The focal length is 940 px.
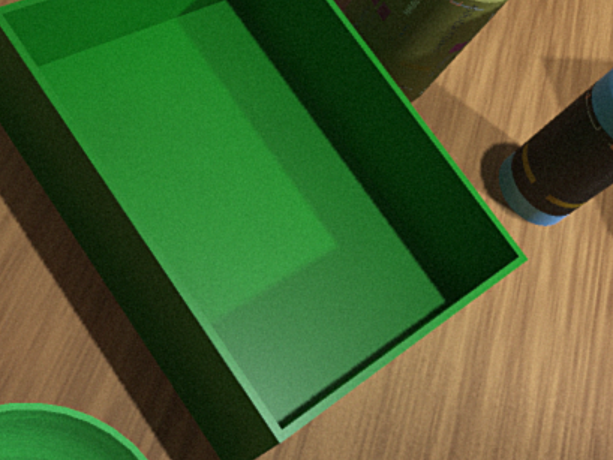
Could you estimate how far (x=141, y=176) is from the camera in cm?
51.7

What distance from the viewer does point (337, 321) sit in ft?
1.732

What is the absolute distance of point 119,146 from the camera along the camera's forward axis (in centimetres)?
51.9

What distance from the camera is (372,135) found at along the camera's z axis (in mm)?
563

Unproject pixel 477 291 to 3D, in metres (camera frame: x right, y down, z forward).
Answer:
(0.090, 0.032, 0.494)

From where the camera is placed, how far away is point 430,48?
21.93 inches

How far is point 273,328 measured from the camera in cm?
51.0

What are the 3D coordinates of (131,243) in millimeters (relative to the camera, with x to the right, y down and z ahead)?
(-83, 6, 441)

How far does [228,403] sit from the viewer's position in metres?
0.436

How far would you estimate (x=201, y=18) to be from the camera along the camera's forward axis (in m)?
0.582

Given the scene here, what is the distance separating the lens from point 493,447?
53.7 cm
